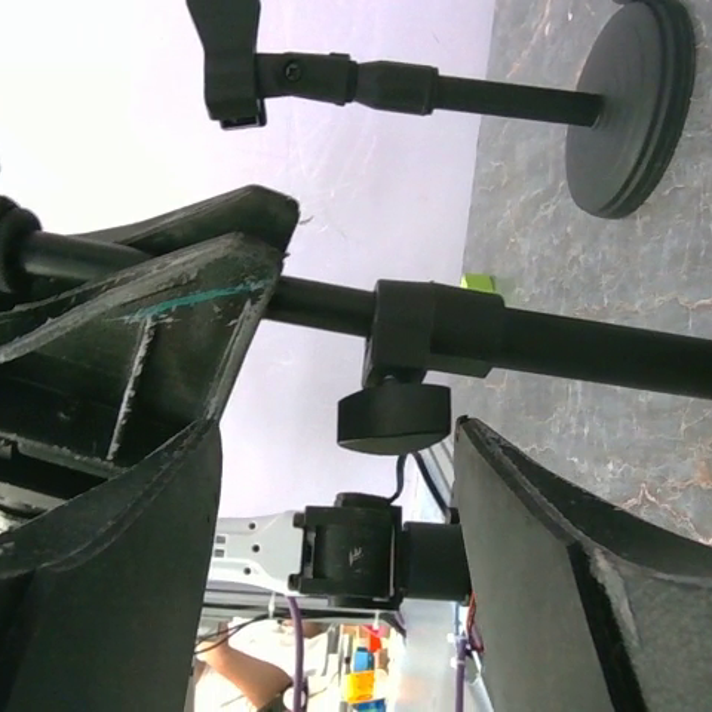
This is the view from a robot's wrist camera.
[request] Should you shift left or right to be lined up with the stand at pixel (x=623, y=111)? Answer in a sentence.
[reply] Horizontally, the stand at pixel (x=623, y=111) is offset from the gripper to the right.
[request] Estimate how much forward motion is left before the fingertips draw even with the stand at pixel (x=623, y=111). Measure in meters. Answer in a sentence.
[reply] The stand at pixel (x=623, y=111) lies ahead of the gripper tips, along the gripper axis, by 0.213 m.
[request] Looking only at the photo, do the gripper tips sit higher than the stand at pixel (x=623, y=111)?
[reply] No.
